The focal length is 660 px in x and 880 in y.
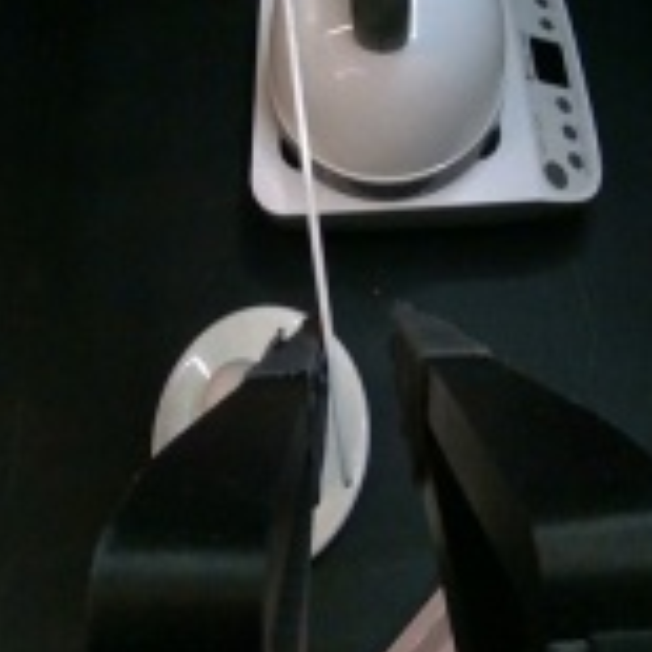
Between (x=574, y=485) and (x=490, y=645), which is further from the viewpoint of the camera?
(x=490, y=645)

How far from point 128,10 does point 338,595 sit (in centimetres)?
34.2

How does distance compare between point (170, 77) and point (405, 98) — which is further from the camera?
point (170, 77)

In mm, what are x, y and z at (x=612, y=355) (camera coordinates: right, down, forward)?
(143, 11, 330)

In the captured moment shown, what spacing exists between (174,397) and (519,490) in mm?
272

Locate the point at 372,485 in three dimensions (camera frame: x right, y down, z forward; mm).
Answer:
(22, 56, 314)

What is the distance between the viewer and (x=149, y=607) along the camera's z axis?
0.237 ft

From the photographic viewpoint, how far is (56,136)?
0.42 m

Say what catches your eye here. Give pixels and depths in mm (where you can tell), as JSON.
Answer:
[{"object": "kettle", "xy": [401, 2], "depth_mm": 282}, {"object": "blade", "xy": [304, 153]}]

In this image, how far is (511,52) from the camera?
1.201 ft

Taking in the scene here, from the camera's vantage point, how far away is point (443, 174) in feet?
1.08

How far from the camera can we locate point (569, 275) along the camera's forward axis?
13.80 inches

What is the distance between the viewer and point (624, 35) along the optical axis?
42.1cm

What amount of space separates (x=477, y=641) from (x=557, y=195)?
0.26m

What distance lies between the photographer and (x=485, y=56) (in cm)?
31.9

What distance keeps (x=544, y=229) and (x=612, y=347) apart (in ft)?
0.20

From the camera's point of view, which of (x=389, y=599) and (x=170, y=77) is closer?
(x=389, y=599)

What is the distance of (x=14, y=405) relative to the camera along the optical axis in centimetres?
34.2
